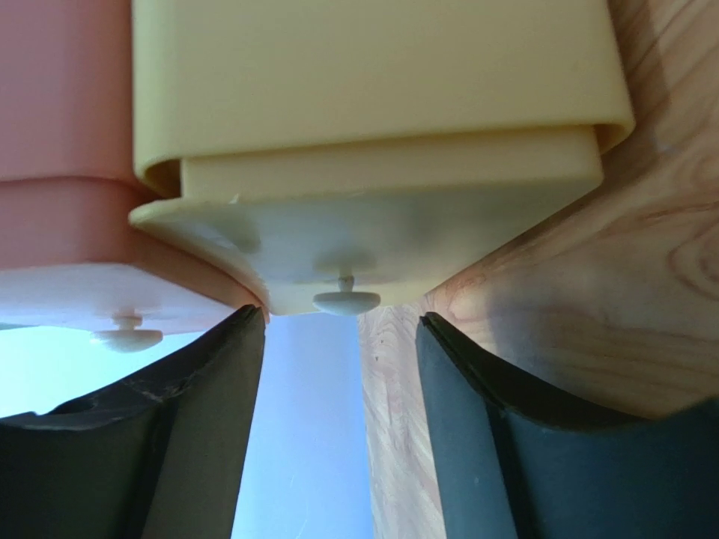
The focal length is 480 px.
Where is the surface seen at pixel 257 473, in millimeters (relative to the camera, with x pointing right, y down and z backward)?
(-157, 313, -733)

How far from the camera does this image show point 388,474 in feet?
1.502

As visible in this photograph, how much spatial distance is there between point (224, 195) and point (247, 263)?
4.5cm

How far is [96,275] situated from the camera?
75mm

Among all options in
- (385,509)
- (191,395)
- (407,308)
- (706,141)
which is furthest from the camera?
(385,509)

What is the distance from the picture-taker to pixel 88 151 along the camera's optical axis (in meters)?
0.064

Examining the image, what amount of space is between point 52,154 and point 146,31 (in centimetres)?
2.1

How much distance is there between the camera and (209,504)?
94 mm

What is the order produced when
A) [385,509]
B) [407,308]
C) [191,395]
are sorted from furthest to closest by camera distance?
[385,509] → [407,308] → [191,395]

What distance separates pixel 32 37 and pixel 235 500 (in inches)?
4.11

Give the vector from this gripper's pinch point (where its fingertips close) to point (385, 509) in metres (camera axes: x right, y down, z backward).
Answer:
(0.034, 0.238, -0.362)

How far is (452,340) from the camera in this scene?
0.116 meters

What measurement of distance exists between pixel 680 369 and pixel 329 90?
0.062m

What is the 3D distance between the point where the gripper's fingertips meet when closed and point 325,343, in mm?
624

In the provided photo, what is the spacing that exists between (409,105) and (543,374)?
0.077m

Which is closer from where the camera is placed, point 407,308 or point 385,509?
point 407,308

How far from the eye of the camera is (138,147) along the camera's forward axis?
0.210 ft

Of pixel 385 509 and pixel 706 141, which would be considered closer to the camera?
pixel 706 141

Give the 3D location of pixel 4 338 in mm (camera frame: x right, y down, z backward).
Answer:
(-549, 107, -718)

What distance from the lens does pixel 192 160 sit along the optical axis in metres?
0.064

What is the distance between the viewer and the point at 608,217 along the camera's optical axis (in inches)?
3.30

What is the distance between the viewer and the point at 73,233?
6.5 cm

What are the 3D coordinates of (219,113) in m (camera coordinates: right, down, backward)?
(-0.018, -0.021, -0.063)

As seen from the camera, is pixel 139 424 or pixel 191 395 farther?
pixel 191 395

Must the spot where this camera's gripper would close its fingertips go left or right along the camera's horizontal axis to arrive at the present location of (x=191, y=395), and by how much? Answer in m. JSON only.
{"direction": "left", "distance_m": 0.023}

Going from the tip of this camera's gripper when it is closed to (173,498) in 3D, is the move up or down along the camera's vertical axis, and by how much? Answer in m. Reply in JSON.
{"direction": "down", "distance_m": 0.020}
